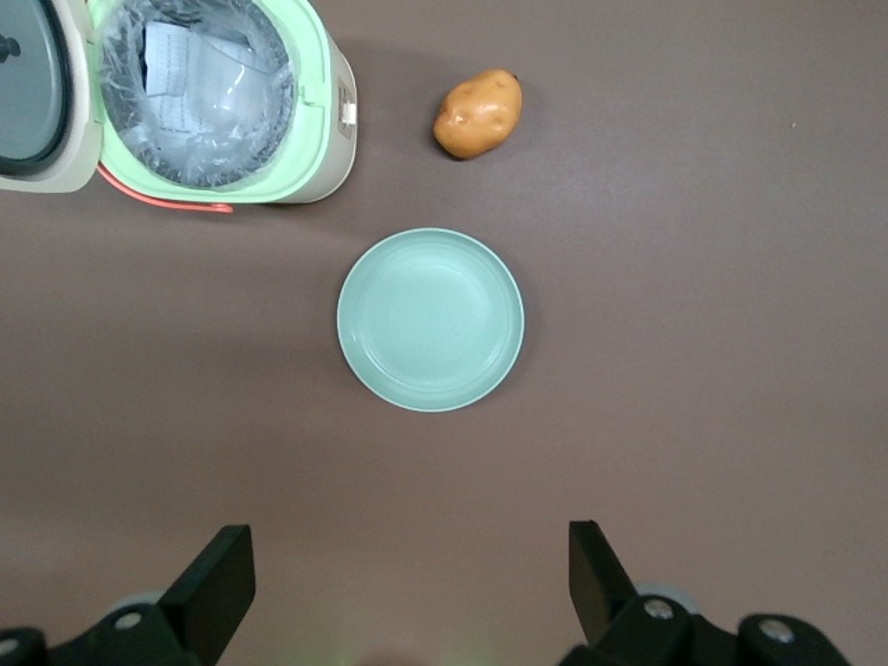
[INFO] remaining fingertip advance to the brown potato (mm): 369
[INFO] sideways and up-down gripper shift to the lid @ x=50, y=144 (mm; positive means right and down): (-267, -156)
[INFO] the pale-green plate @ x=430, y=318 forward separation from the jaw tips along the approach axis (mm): 434
